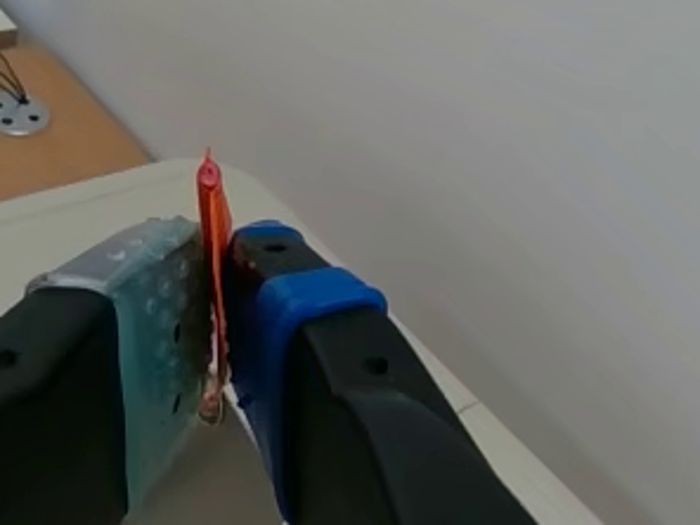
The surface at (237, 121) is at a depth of 88.2 cm.
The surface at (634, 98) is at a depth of 60.0 cm.
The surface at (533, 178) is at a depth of 67.3 cm.
